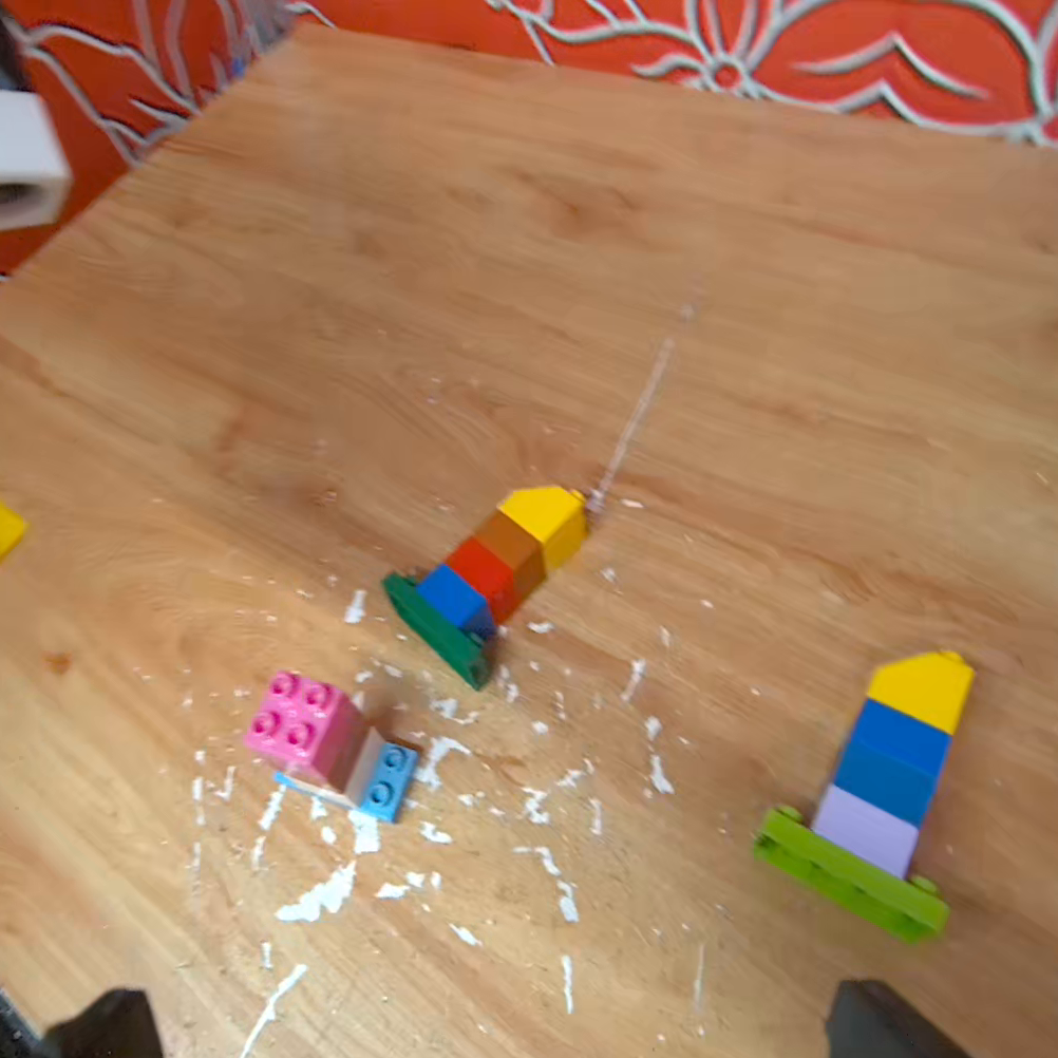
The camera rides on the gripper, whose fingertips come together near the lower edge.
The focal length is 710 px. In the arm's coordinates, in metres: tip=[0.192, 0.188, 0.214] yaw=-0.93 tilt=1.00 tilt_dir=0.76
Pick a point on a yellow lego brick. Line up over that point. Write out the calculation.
Yellow lego brick: at (925, 688)
Spot straight below the gripper: (589, 1049)
Offset right in the picture ≈ 0.141 m
Offset up in the picture ≈ 0.116 m
Picture right, in the arm's axes = (cos(yaw), sin(yaw)) = (cos(-0.93), sin(-0.93)) = (0.598, -0.802)
Picture up, in the arm's axes = (-sin(yaw), cos(yaw)) = (0.802, 0.598)
Move = offset right × picture right + offset up × picture up = 0.141 × (0.598, -0.802) + 0.116 × (0.802, 0.598) = (0.177, -0.044) m
Target = tip + move = (0.192, 0.188) + (0.177, -0.044) = (0.369, 0.144) m
Distance to move = √(0.177² + (-0.044)²) = 0.182 m
Lined up already (within 0.02 m)? 0.182 ≥ 0.02, so no
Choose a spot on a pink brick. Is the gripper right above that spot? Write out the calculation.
Pink brick: at (305, 732)
Spot straight below the gripper: (589, 1049)
Offset right in the picture ≈ -0.098 m
Offset up in the picture ≈ 0.097 m
Picture right, in the arm's axes = (cos(yaw), sin(yaw)) = (cos(-0.93), sin(-0.93)) = (0.598, -0.802)
Picture up, in the arm's axes = (-sin(yaw), cos(yaw)) = (0.802, 0.598)
Move = offset right × picture right + offset up × picture up = -0.098 × (0.598, -0.802) + 0.097 × (0.802, 0.598) = (0.019, 0.137) m
Target = tip + move = (0.192, 0.188) + (0.019, 0.137) = (0.211, 0.325) m
Distance to move = √(0.019² + 0.137²) = 0.138 m
Lined up (within 0.02 m)? 0.138 ≥ 0.02, so no
